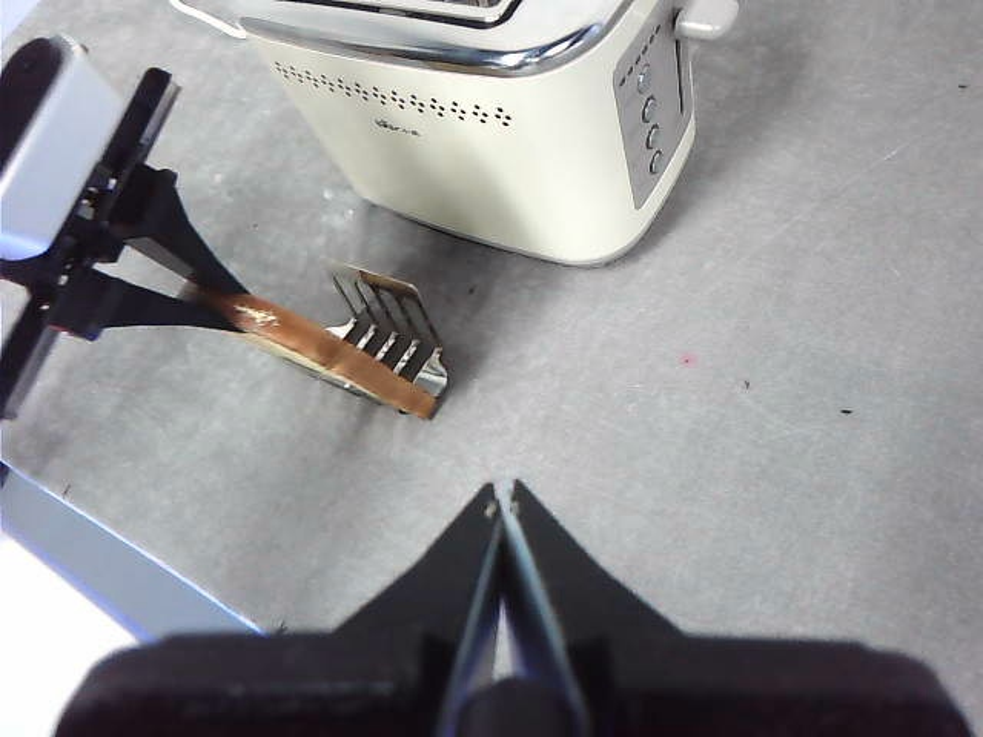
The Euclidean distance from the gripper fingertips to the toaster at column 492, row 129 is 289 mm.
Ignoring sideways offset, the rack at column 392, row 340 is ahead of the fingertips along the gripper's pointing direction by 358 mm.
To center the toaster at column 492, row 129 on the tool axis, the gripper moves 6 mm left and 56 mm up.
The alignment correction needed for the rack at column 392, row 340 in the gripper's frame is 79 mm left and 87 mm down.
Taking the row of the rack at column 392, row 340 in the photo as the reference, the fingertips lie below it.
